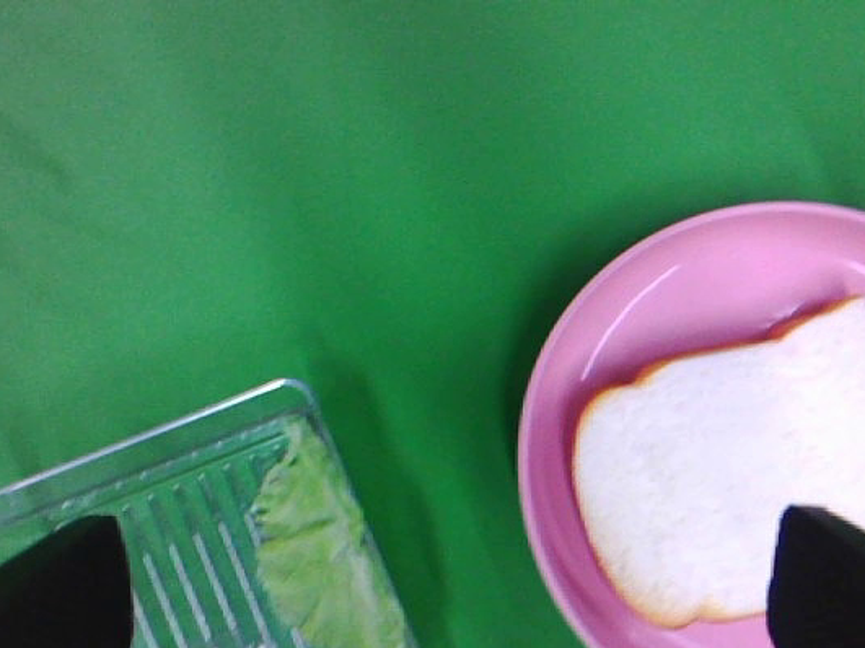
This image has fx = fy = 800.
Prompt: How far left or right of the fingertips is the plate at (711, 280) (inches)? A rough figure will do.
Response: Probably 4 inches to the right.

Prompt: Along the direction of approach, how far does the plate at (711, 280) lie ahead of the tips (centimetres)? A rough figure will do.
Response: Approximately 21 centimetres.

